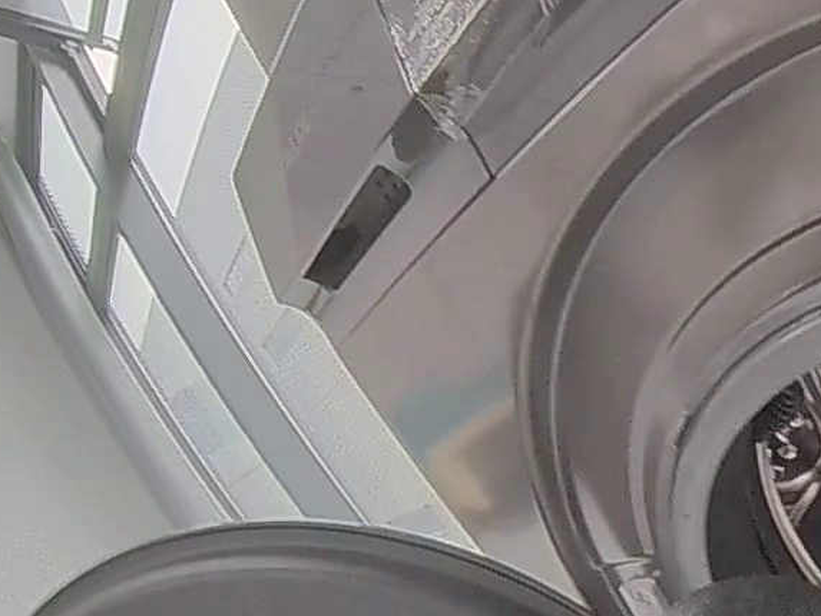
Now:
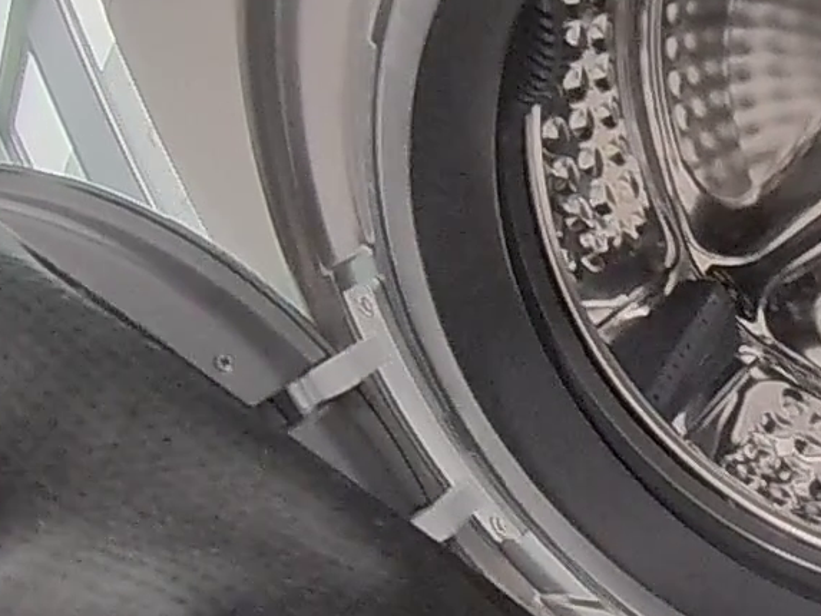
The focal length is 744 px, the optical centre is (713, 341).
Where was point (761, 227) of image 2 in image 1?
out of view
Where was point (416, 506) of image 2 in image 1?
out of view
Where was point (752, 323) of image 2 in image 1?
out of view
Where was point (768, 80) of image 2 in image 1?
out of view
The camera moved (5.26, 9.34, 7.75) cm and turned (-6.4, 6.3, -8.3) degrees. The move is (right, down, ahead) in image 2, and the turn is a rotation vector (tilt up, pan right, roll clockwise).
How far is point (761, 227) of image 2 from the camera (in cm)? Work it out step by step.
Same point in image 1: out of view, so can't triangulate
Estimated depth ≈ 53.5 cm
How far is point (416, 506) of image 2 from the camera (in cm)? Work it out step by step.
Same point in image 1: out of view, so can't triangulate
Estimated depth ≈ 30.7 cm
